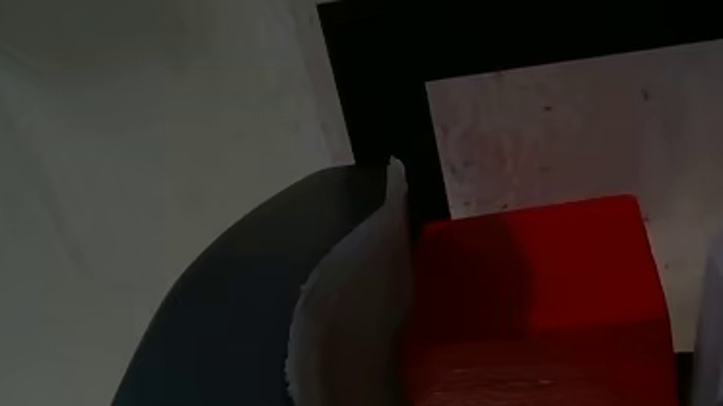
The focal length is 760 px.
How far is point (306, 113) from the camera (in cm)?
15.9
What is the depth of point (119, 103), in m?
0.166
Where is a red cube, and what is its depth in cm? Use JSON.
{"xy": [541, 342], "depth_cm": 11.1}
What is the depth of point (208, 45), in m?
0.155
